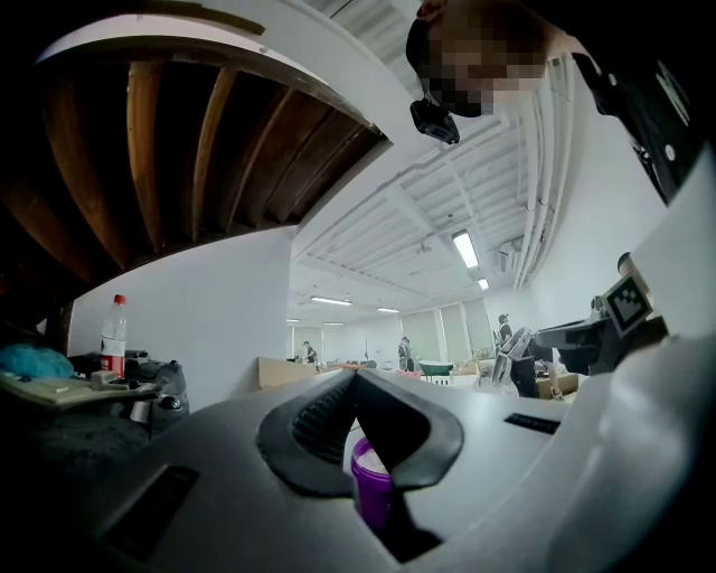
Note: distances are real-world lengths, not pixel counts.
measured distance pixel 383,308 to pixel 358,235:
2.88 m
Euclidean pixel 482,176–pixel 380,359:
5.03 m
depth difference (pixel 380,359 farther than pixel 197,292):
4.01 m
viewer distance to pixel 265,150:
0.74 m
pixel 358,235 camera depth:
2.21 m
